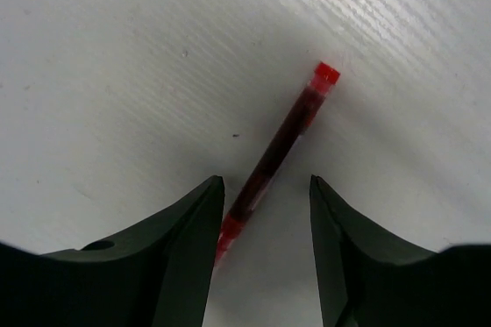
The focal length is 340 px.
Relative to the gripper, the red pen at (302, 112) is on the right.
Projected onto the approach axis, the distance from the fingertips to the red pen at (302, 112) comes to 1.5 cm.
